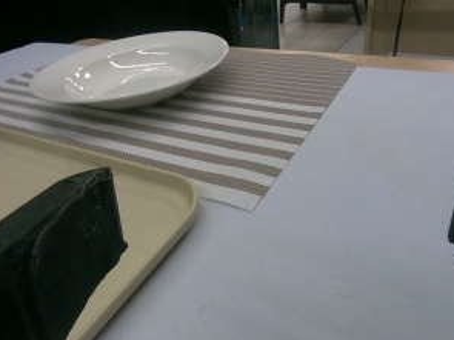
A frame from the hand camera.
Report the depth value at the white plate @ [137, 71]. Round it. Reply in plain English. About 17 inches from the camera.
